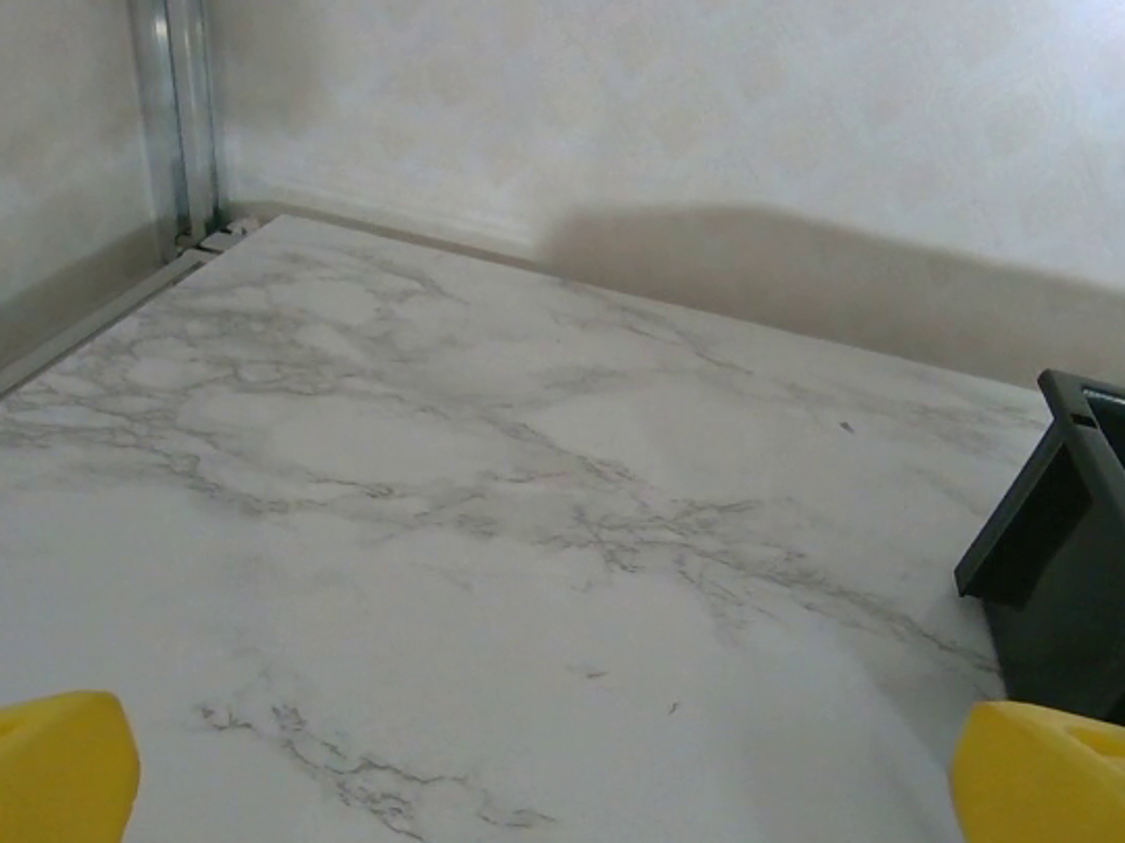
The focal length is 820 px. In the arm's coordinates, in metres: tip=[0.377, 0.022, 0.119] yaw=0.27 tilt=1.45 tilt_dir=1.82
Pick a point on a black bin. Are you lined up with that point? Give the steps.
Black bin: at (1101, 552)
Going straight down, the gripper lands: below the image
Gap right in the image ≈ 0.163 m
Gap up in the image ≈ 0.112 m
Image right, in the arm's axes = (cos(yaw), sin(yaw)) = (cos(0.27), sin(0.27)) = (0.964, 0.267)
Image up, in the arm's axes = (-sin(yaw), cos(yaw)) = (-0.267, 0.964)
Move = gap right · image right + gap up · image up = 0.163 · (0.964, 0.267) + 0.112 · (-0.267, 0.964) = (0.127, 0.151) m
New position = tip + move = (0.377, 0.022) + (0.127, 0.151) = (0.504, 0.173) m
Distance to move = √(0.127² + 0.151²) = 0.197 m
Lined up (within 0.02 m)? 0.197 ≥ 0.02, so no
